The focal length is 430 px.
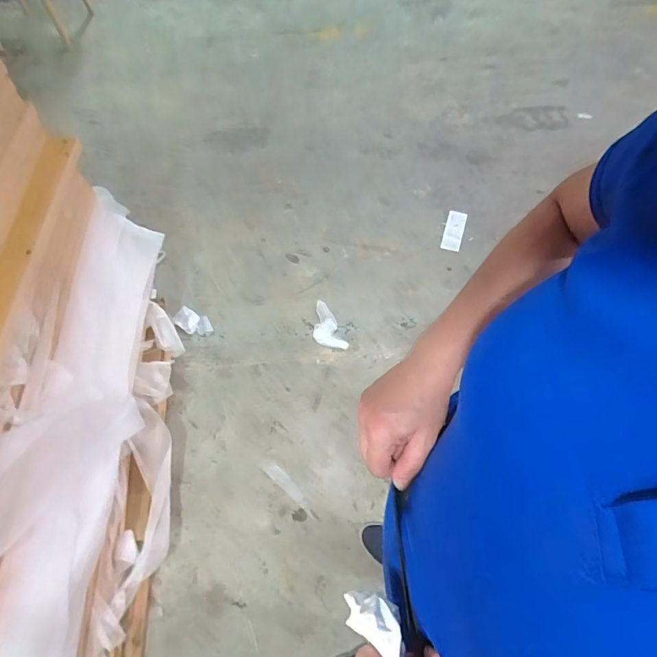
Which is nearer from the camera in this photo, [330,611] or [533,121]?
[330,611]

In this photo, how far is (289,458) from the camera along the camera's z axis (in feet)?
4.22

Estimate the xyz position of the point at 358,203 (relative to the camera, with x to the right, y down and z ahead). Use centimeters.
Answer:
(12.4, -52.1, 180.5)

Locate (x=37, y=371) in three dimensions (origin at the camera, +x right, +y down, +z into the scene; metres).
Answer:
(-0.544, 0.080, 0.810)

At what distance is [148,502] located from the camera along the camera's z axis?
112.4cm

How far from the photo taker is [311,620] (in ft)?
3.60

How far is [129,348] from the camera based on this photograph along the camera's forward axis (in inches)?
47.12

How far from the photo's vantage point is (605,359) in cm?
18.7

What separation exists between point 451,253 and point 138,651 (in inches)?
61.13

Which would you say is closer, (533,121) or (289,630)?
(289,630)

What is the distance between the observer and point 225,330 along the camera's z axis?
148.6cm

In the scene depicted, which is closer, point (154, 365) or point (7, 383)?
point (7, 383)

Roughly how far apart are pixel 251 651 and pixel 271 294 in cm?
104.1

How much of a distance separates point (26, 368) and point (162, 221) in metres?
1.06

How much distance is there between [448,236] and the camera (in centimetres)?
170.7

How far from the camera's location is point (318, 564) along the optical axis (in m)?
1.15

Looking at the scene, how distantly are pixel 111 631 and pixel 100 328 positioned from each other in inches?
26.71

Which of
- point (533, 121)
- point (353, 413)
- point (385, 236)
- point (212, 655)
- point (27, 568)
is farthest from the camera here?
point (533, 121)

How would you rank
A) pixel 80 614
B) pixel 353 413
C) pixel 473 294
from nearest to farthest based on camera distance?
pixel 473 294
pixel 80 614
pixel 353 413

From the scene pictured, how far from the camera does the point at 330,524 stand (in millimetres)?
1193

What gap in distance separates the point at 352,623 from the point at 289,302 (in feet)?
4.20

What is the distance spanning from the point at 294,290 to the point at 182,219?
566 millimetres

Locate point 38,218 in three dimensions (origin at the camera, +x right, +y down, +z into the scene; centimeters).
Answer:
(-57.1, -21.7, 85.5)
